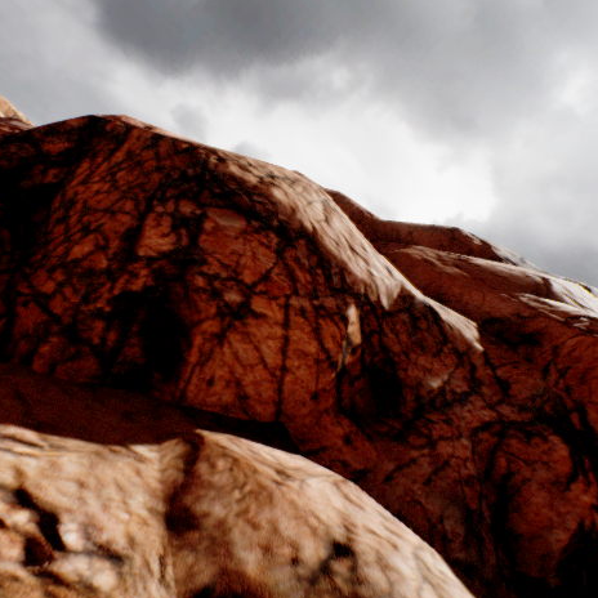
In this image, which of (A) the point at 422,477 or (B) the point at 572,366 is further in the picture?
(B) the point at 572,366

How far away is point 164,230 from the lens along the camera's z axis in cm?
828

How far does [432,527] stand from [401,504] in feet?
2.41

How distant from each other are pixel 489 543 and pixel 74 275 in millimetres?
9931

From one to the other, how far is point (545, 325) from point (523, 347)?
3.62 feet

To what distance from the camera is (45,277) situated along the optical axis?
799 centimetres

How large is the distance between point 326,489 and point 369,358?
4.08 metres

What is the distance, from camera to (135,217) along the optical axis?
27.3 ft

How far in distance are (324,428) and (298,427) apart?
581 mm

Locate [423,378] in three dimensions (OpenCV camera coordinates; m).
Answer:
(3.07, 1.90, 10.45)

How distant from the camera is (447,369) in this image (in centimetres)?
1097

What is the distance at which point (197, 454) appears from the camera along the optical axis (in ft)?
21.6

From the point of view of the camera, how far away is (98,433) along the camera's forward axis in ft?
20.9

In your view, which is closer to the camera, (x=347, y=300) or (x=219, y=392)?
(x=219, y=392)

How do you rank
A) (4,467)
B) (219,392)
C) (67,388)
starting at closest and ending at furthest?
(4,467) < (67,388) < (219,392)

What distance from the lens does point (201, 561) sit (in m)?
4.94

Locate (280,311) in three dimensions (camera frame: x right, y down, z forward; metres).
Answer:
(-0.39, 0.22, 8.63)

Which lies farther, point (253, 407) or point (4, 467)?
point (253, 407)

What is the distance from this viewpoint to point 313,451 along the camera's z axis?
8.97 metres

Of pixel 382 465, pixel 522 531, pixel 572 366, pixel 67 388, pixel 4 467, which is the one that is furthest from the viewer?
pixel 572 366

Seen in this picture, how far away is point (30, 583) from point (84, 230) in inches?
245

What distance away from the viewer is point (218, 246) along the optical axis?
336 inches

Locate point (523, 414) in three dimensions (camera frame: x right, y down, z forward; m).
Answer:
(5.83, 2.93, 11.07)
